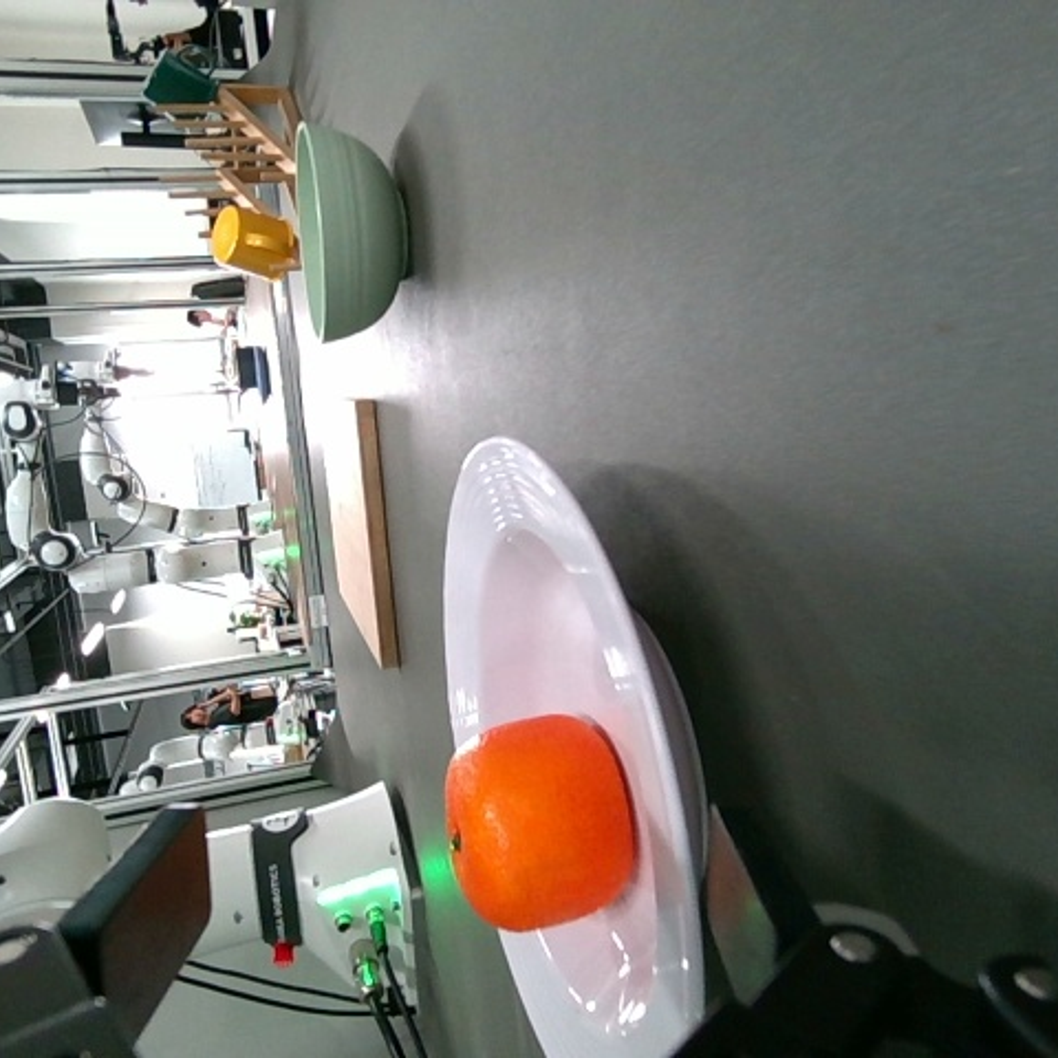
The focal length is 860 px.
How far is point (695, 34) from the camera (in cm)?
20.2
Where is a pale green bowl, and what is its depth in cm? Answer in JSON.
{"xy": [351, 221], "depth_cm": 48.8}
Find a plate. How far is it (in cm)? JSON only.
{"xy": [543, 638], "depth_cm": 33.1}
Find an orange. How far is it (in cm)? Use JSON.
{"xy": [538, 792], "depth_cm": 27.3}
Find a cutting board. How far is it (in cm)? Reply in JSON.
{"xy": [351, 428], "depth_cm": 76.6}
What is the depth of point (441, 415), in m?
0.498
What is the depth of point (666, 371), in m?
0.236
